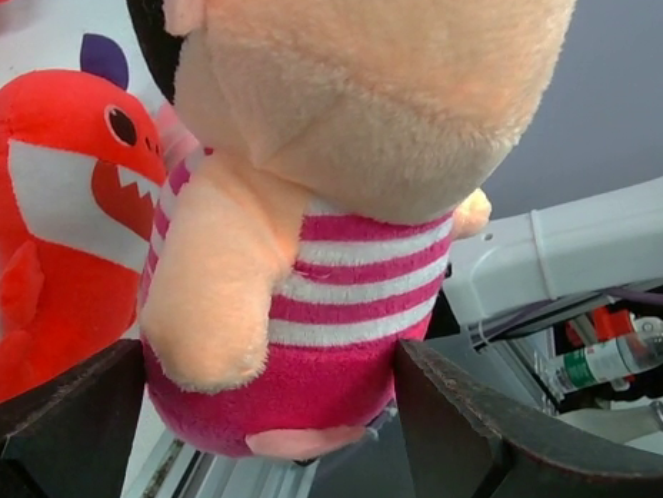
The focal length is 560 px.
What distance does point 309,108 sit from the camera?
0.089 m

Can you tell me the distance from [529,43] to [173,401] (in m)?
0.100

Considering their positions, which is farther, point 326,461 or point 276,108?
point 326,461

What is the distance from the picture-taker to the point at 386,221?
0.113 meters

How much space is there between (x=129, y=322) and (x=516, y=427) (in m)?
0.269

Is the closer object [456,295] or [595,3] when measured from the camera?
[456,295]

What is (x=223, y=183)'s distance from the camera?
0.103 m

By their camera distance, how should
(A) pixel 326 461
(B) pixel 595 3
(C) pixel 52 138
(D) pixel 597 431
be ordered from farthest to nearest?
(D) pixel 597 431
(B) pixel 595 3
(A) pixel 326 461
(C) pixel 52 138

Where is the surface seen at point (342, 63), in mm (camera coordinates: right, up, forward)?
(1, 26, 82)

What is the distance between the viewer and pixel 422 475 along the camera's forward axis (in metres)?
0.112

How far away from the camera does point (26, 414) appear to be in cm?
8.7

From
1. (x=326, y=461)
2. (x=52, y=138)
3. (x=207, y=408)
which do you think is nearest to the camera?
(x=207, y=408)

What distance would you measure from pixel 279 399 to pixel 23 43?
0.388 metres

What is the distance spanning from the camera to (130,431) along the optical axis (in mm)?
126

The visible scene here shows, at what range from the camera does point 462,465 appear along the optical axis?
0.086m

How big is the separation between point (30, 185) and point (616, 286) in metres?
0.359

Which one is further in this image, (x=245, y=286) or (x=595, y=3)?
(x=595, y=3)

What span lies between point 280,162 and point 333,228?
0.058ft

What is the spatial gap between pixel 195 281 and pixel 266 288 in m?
0.015

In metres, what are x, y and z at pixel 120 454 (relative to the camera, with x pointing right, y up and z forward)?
(-0.047, -0.046, 0.118)

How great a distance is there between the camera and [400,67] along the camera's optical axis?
8.3 cm

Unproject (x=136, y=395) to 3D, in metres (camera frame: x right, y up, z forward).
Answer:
(-0.048, -0.036, 0.132)

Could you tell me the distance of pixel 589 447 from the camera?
3.04 inches
